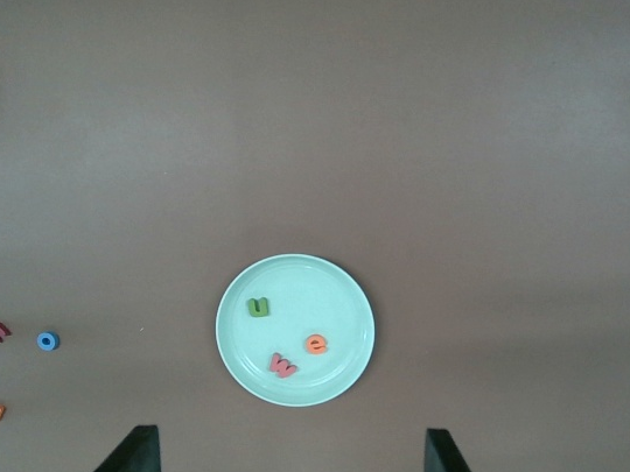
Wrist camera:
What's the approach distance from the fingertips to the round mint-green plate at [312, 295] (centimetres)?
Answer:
41
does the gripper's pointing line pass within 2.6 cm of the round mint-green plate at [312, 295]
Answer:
Yes.
